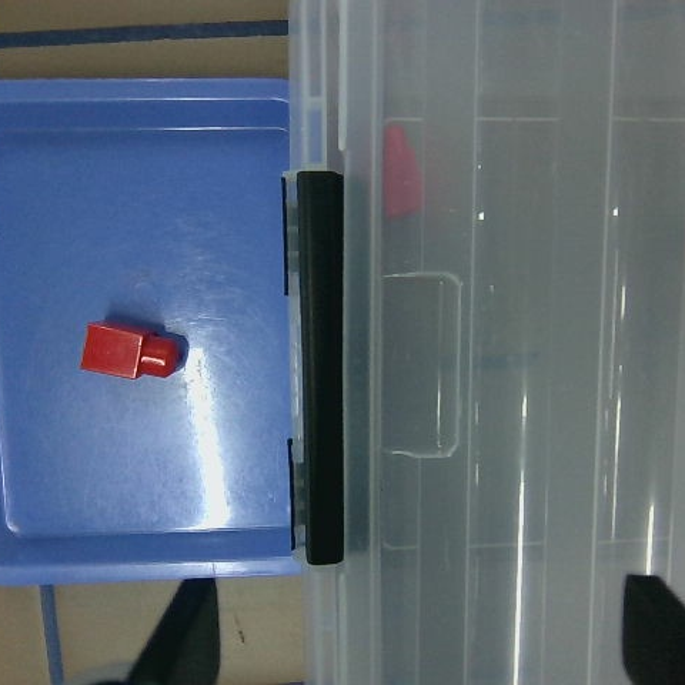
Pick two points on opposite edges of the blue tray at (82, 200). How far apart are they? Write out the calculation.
Actual size ≈ 33.2 cm
Edge pixels: (101, 81), (111, 579)
Size in the image = √((111 - 101)² + (579 - 81)²) = 498 px
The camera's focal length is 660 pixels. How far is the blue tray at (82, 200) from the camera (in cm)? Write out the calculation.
Distance = focal length · actual size / size in the image = 660 · 33.2 / 498 = 44.0 cm
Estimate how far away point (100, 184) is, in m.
0.450
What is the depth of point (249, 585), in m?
0.484
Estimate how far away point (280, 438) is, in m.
0.472
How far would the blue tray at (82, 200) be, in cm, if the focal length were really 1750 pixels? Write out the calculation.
Distance = focal length · actual size / size in the image = 1750 · 33.2 / 498 = 116.7 cm
